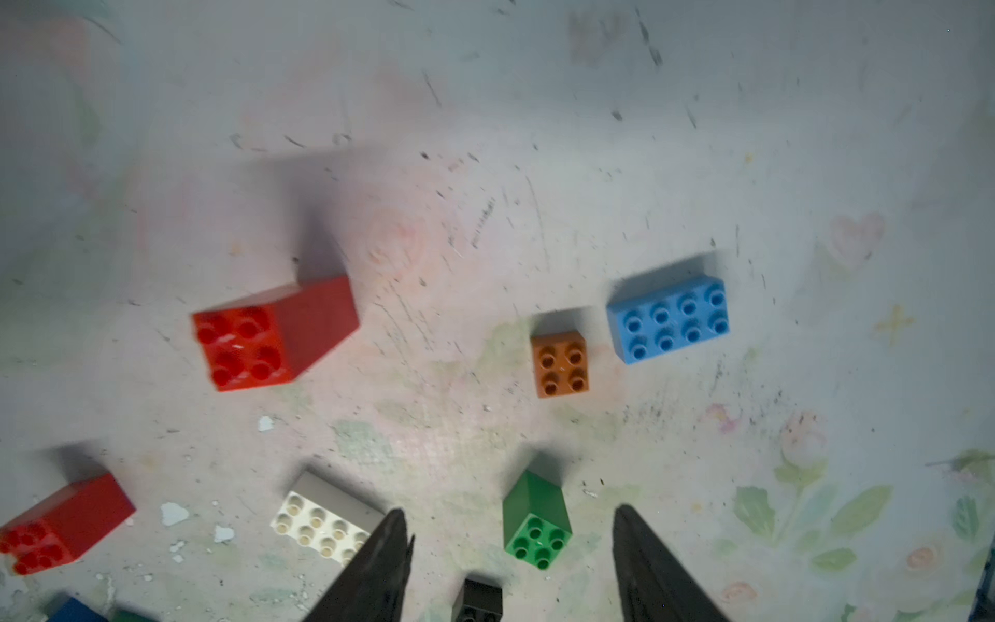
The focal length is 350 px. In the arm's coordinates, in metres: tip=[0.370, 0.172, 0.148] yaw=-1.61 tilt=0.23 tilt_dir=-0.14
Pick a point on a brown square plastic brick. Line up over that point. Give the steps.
Brown square plastic brick: pixel (559, 363)
Where the gripper would land: (499, 350)
Offset right in the picture: about 0.036 m
Offset up in the picture: about -0.002 m
Picture right, in the arm's axes = (cos(yaw), sin(yaw)) = (cos(-1.61), sin(-1.61)) = (-0.039, -0.999)
Picture up, in the arm's axes = (-sin(yaw), cos(yaw)) = (0.999, -0.039)
Move = offset right * picture right + offset up * picture up = 0.036 * (-0.039, -0.999) + (-0.002) * (0.999, -0.039) = (-0.003, -0.036) m
Target = tip + move = (0.370, 0.172) + (-0.003, -0.036) = (0.367, 0.136) m
Distance to move = sqrt((-0.003)^2 + (-0.036)^2) = 0.036 m
Lined up already (within 0.02 m)? 0.036 >= 0.02, so no
